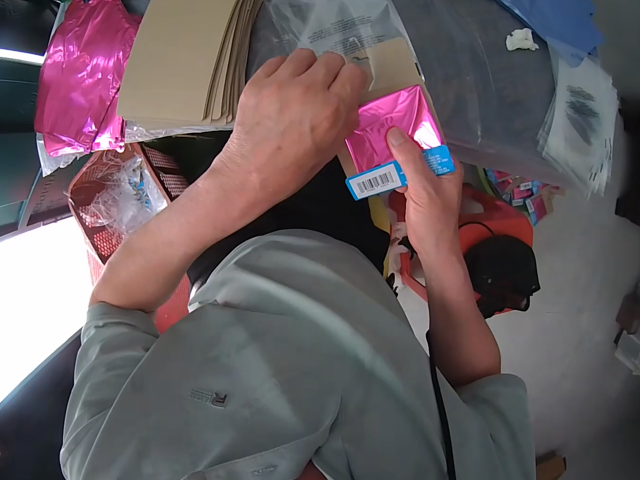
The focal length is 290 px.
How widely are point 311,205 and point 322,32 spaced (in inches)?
12.05

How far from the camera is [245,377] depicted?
0.229 m

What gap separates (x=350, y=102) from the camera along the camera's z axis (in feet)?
0.665

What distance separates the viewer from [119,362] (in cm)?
21.5

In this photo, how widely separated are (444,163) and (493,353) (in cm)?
26.8

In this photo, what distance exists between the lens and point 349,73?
201 mm

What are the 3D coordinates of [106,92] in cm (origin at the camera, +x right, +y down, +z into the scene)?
(-26.6, -19.5, 26.0)

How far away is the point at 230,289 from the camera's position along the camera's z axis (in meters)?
0.376

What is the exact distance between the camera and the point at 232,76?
0.838 ft

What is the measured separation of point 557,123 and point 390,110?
0.246 m

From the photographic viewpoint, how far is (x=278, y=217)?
0.500 meters

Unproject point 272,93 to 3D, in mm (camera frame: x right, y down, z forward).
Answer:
(-34, -109, 194)

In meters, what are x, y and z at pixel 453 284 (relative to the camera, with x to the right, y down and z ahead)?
(0.149, 0.048, 0.299)

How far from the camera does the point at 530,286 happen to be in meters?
0.673

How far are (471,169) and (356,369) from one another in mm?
1134

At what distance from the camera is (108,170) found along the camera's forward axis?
0.845 metres
